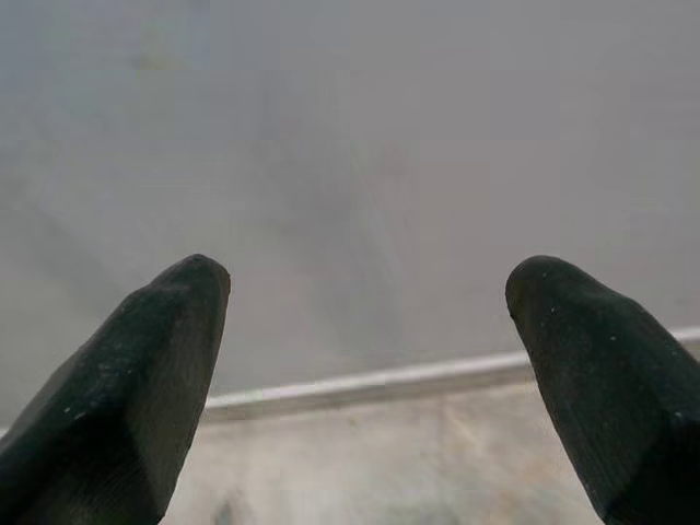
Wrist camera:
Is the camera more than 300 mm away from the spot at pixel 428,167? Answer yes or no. Yes
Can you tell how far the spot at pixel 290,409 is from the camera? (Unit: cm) 83.7 cm
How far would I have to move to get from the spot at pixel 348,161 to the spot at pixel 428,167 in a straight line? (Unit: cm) 7.6 cm
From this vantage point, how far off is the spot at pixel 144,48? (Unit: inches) 12.7 in
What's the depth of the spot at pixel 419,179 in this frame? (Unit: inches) 17.0 in
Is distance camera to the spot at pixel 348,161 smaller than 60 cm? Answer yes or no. Yes
